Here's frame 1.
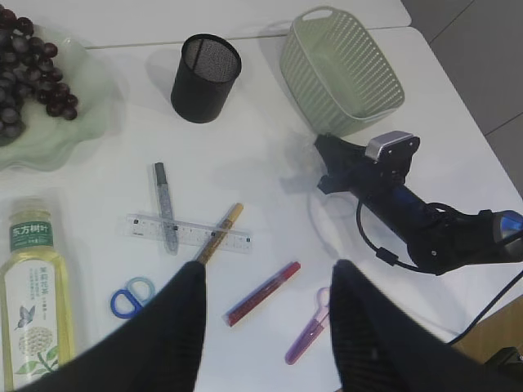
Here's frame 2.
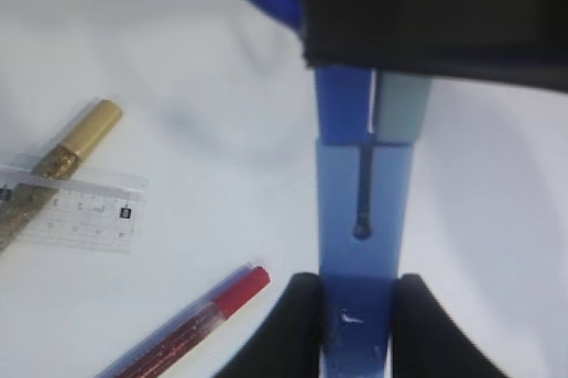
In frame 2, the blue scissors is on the right.
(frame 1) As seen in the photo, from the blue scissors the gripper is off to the right.
